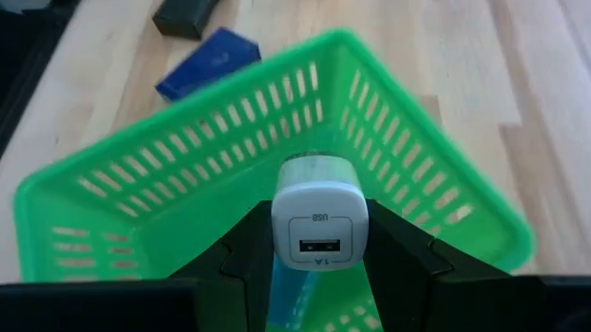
Operator: How far does the camera sit from the surface at (x=286, y=314)? Use cm.
Robot: 13.3
Operator: Distance of the surface at (x=129, y=240) from camera < 7 cm?
Robot: No
Operator: Tell me how far into the scene the surface at (x=548, y=224) sits, measured from the camera. Use cm.
Robot: 15.8
Operator: The surface at (x=75, y=256) is how far from the camera? Use cm.
Robot: 13.0
Operator: Could you estimate how far the surface at (x=420, y=175) is from the camera? Use cm.
Robot: 12.9
Operator: Tell me which of the surface at (x=198, y=249) and the surface at (x=363, y=314) is more distant from the lens.
Robot: surface at (x=198, y=249)
Operator: Find the distance between the surface at (x=75, y=256) and the surface at (x=548, y=224). Use cm.
Robot: 22.5
Operator: What's the length of the vector from the surface at (x=286, y=314) to the surface at (x=129, y=240)? Use cm.
Robot: 9.2
